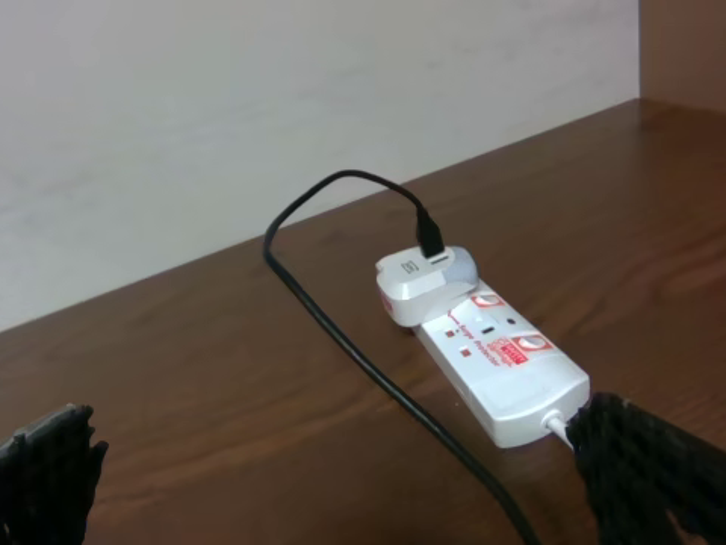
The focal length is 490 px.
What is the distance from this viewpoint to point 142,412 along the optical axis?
14.90 inches

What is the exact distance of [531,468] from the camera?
10.61 inches

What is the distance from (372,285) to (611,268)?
19.5 centimetres

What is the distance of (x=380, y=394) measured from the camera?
1.108 feet

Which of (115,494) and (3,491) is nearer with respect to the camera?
(3,491)

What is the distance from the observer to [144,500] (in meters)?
0.30

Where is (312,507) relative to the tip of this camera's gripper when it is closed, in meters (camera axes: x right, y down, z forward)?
(-0.021, 0.098, 0.181)

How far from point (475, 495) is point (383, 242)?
0.30 meters

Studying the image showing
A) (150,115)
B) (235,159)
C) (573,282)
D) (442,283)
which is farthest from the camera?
(235,159)

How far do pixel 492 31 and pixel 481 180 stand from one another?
182mm

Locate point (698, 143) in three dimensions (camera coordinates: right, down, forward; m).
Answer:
(0.352, -0.137, 0.544)

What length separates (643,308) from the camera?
355mm

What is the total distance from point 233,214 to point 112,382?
0.25 m

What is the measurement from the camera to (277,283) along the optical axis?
1.648ft

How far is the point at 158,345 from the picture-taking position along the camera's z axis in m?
0.46

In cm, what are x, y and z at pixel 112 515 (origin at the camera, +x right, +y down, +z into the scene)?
(-16.0, 15.6, 30.0)

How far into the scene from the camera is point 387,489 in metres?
0.28

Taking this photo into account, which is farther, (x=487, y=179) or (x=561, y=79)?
(x=561, y=79)

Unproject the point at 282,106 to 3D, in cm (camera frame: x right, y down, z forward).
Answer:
(-9.4, -19.2, 56.2)

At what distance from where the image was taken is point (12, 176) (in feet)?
1.64

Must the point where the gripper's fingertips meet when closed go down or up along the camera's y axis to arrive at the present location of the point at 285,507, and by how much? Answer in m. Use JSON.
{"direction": "down", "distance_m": 0.101}

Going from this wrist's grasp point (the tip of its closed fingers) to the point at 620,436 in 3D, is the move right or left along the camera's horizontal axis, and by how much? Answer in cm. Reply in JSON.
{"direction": "right", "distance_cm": 5.3}

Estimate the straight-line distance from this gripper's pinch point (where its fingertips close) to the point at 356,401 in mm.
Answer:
249

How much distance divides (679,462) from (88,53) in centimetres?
57.8

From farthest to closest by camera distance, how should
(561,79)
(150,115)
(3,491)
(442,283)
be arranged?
(561,79) > (150,115) > (442,283) > (3,491)

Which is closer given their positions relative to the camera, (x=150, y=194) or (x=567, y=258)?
(x=567, y=258)

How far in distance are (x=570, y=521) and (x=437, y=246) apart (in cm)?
18.9
